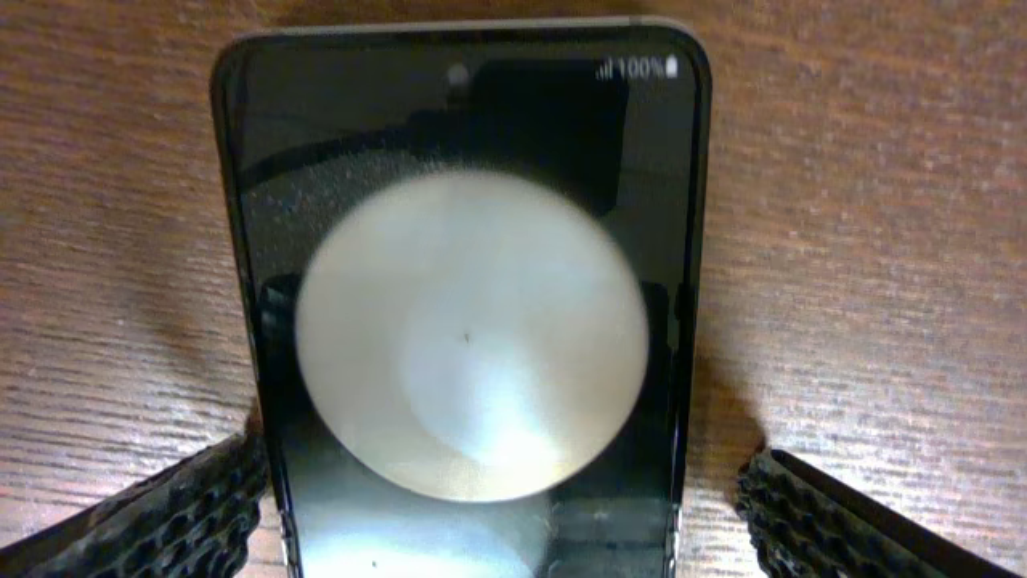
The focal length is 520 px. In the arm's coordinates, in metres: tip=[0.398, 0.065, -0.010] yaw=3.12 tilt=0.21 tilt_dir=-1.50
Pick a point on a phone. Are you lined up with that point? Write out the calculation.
Phone: at (557, 105)
Where the gripper would land: (509, 474)
Error right in the image ≈ 0.007 m
Error up in the image ≈ 0.064 m
Image right, in the arm's axes = (cos(yaw), sin(yaw)) = (cos(3.12), sin(3.12)) = (-1.000, 0.022)
Image up, in the arm's axes = (-sin(yaw), cos(yaw)) = (-0.022, -1.000)
Move = error right · image right + error up · image up = 0.007 · (-1.000, 0.022) + 0.064 · (-0.022, -1.000) = (-0.008, -0.064) m
Goal = tip + move = (0.398, 0.065) + (-0.008, -0.064) = (0.390, 0.001) m
Length of the move = √((-0.008)² + (-0.064)²) = 0.064 m
Lined up (within 0.02 m)? 0.064 ≥ 0.02, so no
